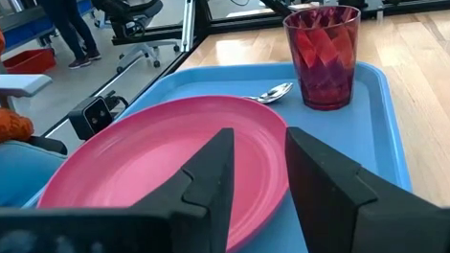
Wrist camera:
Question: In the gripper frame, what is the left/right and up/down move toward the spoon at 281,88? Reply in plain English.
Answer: To center the spoon at 281,88 on the tool axis, the gripper moves 2.1 inches right and 3.9 inches down.

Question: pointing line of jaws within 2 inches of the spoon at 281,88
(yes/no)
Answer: No.

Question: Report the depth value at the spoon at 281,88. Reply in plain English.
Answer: The image puts the spoon at 281,88 at a depth of 17.3 inches.

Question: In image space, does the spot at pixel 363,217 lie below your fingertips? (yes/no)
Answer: Yes.

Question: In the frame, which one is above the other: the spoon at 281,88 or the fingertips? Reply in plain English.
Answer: In the frame, the spoon at 281,88 is above the fingertips.

